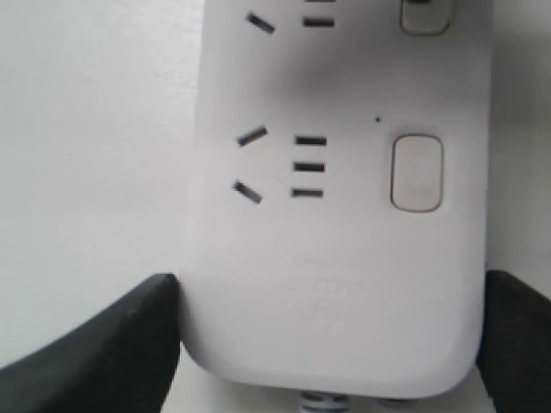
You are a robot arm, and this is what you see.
Prompt: Would it be a mistake to describe the switch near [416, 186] as being to the left of the power strip in this photo?
[1] no [2] yes
Response: [2]

Prompt: Held up as a printed transparency and seen from its reverse side, which side of the power strip would the switch be on, left or right?
[1] right [2] left
Response: [2]

Prompt: Which of the power strip or the switch would a wiper moving upward from the image's bottom border reach sooner?
[1] the switch [2] the power strip
Response: [2]

Prompt: Cropping slivers off the image's lower edge, which object is lost sooner, the switch or the power strip?
[1] the switch [2] the power strip
Response: [2]

